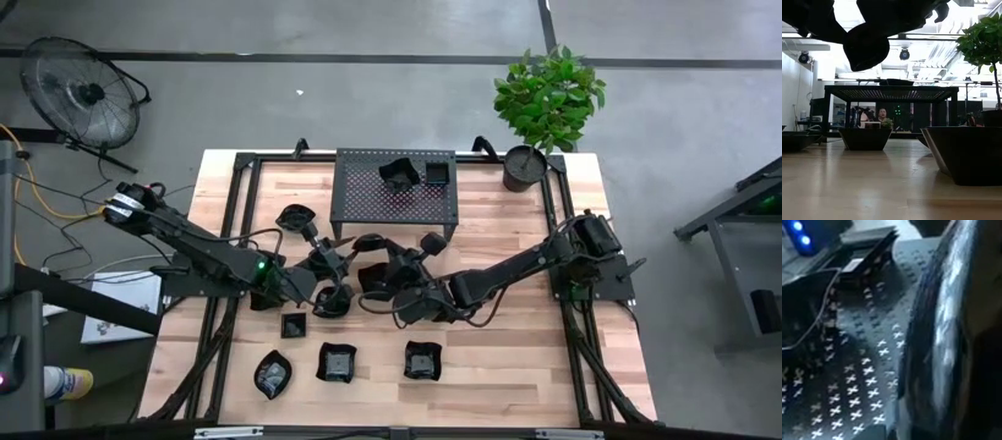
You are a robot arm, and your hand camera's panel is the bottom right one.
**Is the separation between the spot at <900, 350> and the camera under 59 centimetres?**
yes

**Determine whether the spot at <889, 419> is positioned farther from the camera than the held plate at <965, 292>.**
yes

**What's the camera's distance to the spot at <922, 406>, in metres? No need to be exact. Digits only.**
0.10

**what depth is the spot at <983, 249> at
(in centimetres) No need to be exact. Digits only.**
11

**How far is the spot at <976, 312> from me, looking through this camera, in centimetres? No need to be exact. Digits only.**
11

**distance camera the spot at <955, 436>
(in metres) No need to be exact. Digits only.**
0.10

